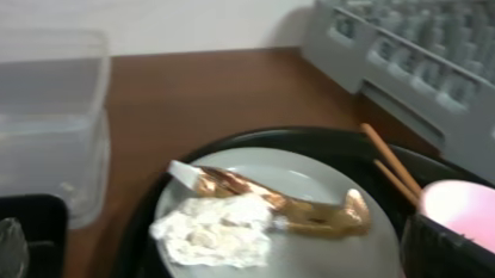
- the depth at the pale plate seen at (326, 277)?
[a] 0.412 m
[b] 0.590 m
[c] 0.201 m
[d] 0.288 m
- [d] 0.288 m
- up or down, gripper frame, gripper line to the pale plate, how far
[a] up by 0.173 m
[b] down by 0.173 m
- [b] down by 0.173 m
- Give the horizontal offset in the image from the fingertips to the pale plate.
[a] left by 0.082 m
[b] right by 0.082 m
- [b] right by 0.082 m
